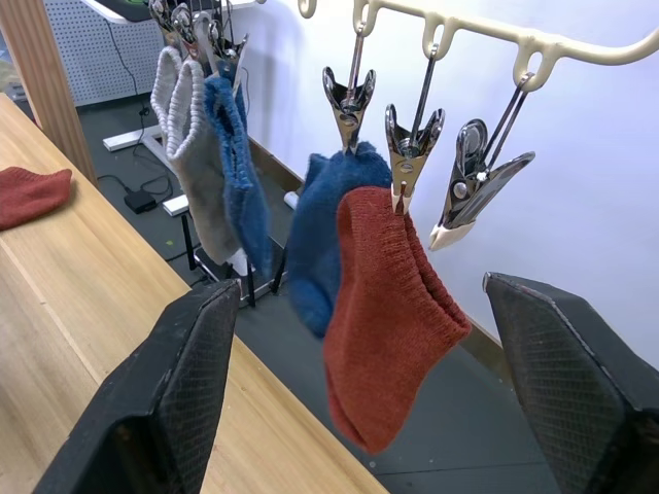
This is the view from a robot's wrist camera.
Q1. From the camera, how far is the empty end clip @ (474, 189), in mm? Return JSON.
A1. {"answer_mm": 158}

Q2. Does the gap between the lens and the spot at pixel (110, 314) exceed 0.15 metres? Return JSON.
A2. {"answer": true}

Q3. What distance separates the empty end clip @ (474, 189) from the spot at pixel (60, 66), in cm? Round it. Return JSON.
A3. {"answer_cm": 60}

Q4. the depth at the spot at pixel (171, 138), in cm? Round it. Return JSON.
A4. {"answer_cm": 30}

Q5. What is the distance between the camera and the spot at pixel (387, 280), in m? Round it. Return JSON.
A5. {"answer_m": 0.20}

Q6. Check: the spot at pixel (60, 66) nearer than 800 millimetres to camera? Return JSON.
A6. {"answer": true}

